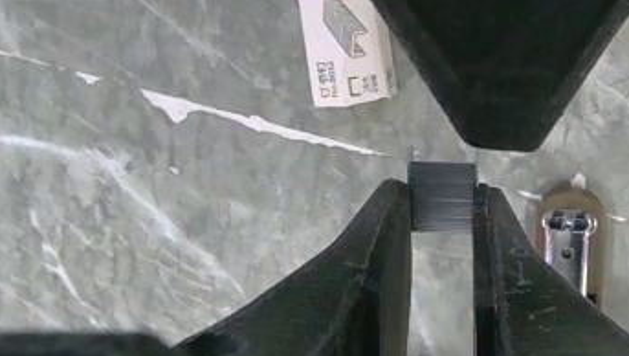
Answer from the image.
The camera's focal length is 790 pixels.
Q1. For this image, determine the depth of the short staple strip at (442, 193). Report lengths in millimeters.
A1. ~139 mm.

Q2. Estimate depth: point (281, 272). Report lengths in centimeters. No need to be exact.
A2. ~34 cm.

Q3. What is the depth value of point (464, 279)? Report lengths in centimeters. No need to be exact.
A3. ~31 cm.

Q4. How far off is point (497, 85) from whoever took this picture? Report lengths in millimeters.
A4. ~102 mm.

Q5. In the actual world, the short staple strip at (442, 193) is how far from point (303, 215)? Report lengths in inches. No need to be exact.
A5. ~7 in.

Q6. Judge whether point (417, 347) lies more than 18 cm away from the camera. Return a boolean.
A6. True

